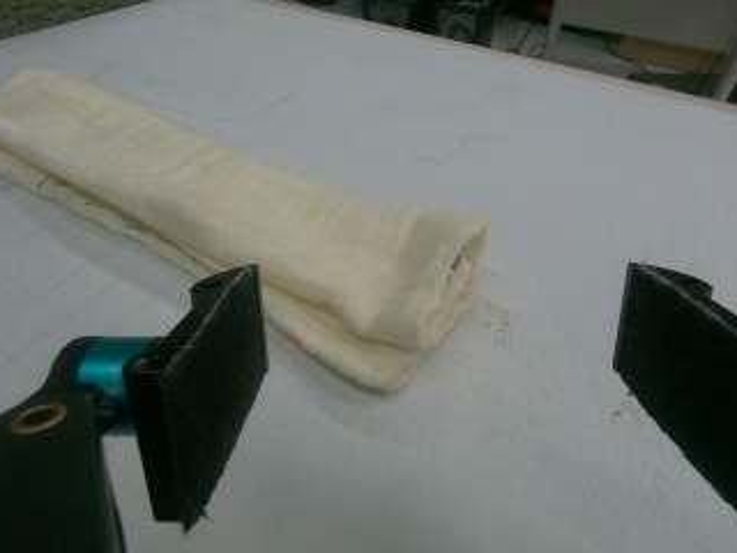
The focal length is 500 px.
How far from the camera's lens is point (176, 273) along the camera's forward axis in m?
0.220

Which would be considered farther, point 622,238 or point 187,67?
point 187,67

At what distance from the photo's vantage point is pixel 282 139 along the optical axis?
0.309 metres

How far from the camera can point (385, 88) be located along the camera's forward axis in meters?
0.369

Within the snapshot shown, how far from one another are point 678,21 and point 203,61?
5.772 feet

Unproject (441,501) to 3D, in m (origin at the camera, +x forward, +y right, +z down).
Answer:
(0.151, 0.022, 0.069)

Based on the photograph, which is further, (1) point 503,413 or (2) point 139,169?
(2) point 139,169

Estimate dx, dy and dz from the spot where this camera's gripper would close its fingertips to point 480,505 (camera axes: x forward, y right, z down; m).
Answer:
(0.038, 0.021, 0.061)

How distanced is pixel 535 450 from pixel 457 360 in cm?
4.2

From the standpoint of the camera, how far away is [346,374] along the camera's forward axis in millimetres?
183

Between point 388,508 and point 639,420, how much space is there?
9.4cm

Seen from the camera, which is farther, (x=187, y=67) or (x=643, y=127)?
(x=187, y=67)

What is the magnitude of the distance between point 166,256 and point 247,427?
0.095 meters

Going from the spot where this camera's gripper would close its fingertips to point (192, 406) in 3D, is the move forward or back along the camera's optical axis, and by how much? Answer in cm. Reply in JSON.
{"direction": "back", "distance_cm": 4.1}

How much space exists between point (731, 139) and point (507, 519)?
321mm

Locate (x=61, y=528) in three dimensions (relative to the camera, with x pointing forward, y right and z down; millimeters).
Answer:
(44, -26, 22)

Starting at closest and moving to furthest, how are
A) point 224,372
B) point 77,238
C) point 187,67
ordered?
1. point 224,372
2. point 77,238
3. point 187,67

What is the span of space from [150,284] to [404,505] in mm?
138

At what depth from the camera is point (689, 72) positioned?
2.014m

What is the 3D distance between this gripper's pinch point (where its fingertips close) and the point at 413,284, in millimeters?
68

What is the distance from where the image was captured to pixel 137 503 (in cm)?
15.0

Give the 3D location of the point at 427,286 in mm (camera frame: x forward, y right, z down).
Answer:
(174, 21, 4)

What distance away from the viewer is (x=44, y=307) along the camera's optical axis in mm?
204

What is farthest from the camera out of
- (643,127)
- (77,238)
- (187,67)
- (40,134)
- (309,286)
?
(187,67)

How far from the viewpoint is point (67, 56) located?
0.399m

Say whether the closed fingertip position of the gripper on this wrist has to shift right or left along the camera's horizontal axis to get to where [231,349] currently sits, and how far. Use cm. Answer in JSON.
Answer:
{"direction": "left", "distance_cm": 3.7}

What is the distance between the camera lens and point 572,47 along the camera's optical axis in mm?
2372
